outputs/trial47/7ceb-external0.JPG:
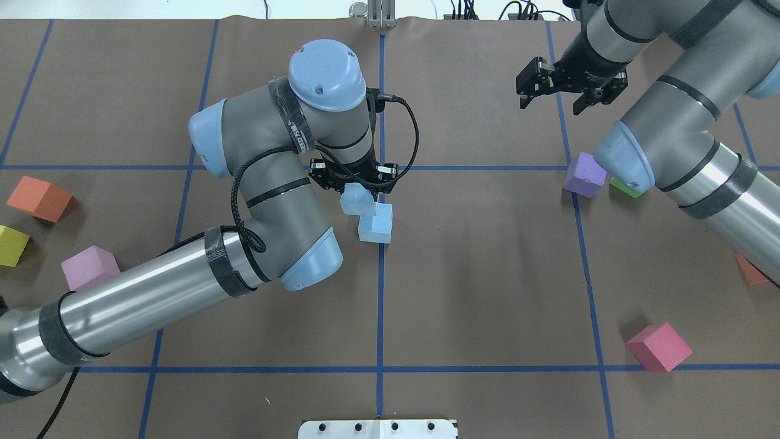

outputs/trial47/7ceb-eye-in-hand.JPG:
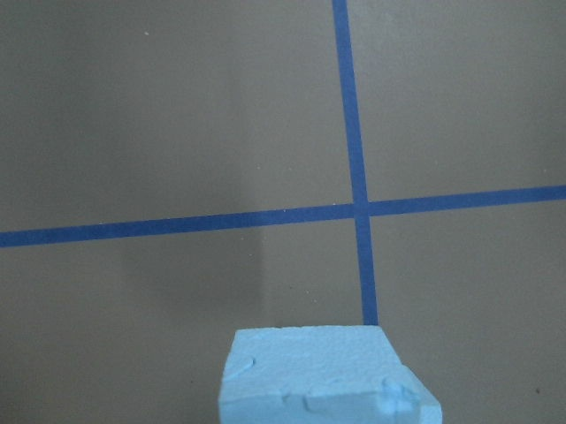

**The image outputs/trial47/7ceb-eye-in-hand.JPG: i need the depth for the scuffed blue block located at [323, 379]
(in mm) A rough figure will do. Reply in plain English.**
Estimated at 141 millimetres.

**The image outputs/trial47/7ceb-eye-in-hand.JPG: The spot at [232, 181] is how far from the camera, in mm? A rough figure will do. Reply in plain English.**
Around 270 millimetres.

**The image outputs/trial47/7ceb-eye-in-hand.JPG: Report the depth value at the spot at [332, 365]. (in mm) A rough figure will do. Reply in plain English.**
Roughly 152 millimetres.

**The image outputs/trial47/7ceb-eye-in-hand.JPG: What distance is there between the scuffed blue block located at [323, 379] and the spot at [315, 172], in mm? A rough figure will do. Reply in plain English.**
Looks like 156 millimetres.

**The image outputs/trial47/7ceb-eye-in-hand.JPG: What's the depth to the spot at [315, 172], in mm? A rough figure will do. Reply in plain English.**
Depth: 272 millimetres.

